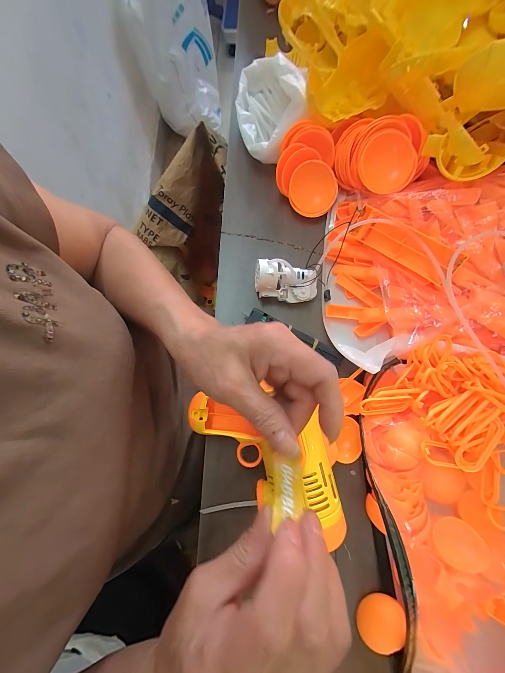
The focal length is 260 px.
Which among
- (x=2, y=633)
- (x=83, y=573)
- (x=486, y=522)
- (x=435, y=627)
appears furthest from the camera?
(x=486, y=522)

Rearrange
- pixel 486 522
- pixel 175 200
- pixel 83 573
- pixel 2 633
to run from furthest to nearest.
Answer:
1. pixel 175 200
2. pixel 486 522
3. pixel 83 573
4. pixel 2 633

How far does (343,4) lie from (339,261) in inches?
13.35

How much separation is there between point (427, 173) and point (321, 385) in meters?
0.304

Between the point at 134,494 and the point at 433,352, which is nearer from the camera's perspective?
the point at 134,494

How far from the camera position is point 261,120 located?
0.336 m

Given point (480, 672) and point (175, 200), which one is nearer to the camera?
point (480, 672)

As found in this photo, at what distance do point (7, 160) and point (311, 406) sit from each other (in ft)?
0.869

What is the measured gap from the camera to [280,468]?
0.535 feet

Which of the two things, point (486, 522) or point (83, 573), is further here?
point (486, 522)

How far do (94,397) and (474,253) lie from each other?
1.119 ft

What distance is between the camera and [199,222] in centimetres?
90.7

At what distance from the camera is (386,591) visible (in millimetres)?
234

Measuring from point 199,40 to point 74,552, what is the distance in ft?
5.151

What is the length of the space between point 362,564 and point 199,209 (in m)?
0.912

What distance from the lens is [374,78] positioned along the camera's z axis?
0.969 feet

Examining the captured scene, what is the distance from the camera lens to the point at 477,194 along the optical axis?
0.810 ft

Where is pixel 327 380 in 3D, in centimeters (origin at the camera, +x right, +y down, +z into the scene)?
(4.3, 2.5, 14.6)

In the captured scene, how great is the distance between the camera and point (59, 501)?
6.04 inches

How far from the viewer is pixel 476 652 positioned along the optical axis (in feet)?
0.702

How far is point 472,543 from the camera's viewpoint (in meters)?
0.222

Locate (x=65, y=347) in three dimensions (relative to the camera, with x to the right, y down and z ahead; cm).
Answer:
(-11.9, 0.7, 16.4)

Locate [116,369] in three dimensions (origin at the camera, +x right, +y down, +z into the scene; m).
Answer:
(-0.101, 0.025, 0.192)
